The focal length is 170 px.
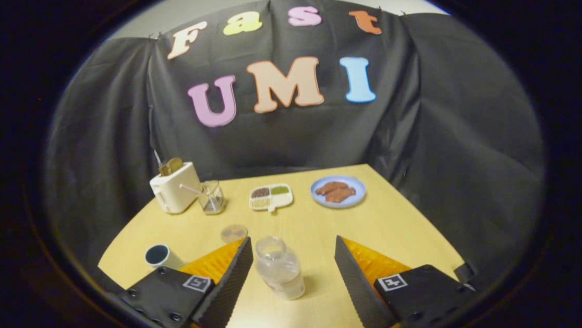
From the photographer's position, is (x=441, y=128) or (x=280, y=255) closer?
(x=280, y=255)

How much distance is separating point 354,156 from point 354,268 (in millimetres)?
792

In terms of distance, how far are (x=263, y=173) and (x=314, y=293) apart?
2.579 ft

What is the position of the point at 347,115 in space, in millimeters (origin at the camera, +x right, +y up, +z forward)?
(265, 270, 763)

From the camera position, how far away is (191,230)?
0.459m

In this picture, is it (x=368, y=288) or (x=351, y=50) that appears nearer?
(x=368, y=288)

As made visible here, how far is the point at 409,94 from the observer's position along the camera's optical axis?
0.641 metres

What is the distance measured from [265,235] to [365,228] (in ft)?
0.869

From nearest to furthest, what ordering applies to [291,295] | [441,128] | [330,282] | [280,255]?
[280,255]
[291,295]
[330,282]
[441,128]

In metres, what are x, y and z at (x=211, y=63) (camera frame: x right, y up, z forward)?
(-0.428, 0.621, 0.693)

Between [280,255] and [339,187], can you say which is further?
[339,187]

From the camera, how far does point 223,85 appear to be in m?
0.755

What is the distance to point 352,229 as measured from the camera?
39.2cm

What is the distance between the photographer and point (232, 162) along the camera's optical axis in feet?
3.110

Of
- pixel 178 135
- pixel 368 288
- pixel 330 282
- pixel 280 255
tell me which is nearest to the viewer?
pixel 368 288

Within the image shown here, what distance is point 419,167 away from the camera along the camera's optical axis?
0.768m

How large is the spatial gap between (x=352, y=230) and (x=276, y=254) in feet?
0.931

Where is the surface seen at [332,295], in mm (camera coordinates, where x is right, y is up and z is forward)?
(75, -283, 223)

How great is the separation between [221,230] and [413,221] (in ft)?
1.838

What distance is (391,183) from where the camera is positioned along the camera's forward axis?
2.849 feet

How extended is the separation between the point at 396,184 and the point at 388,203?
0.531m

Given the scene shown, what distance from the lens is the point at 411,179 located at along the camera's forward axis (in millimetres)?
837

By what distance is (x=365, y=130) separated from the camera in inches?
29.89
